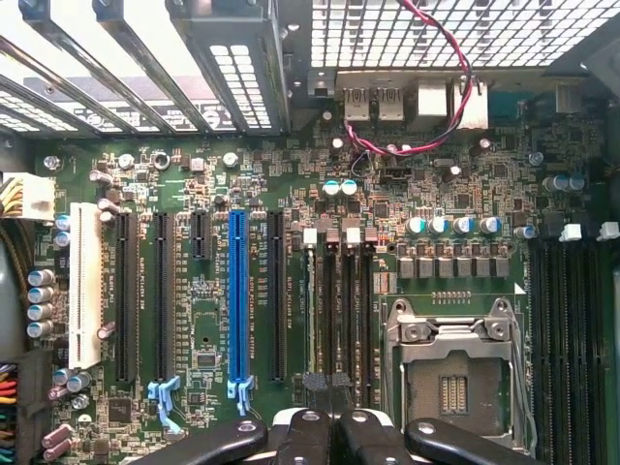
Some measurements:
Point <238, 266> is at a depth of 20 centimetres.
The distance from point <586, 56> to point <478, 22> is 6 centimetres.
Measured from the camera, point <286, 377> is 21 centimetres away.
